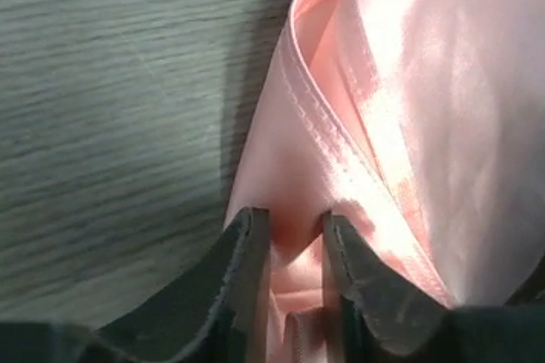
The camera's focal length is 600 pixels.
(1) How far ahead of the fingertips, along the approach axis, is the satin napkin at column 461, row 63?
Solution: roughly 6.0 cm
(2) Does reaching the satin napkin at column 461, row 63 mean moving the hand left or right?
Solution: right
